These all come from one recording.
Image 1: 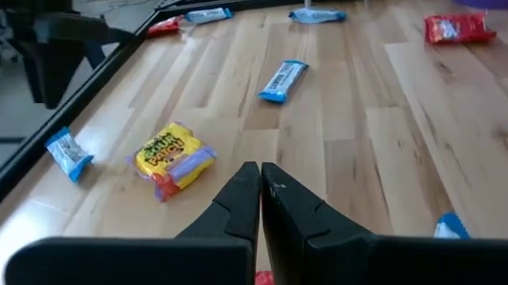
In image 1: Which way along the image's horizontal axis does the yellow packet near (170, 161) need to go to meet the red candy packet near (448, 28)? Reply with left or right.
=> right
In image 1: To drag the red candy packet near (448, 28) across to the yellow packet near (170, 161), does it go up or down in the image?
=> down
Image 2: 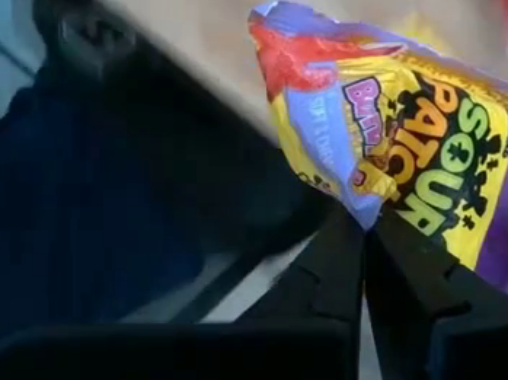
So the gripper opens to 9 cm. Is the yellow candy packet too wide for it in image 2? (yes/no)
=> no
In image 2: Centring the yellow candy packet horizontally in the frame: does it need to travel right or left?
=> left
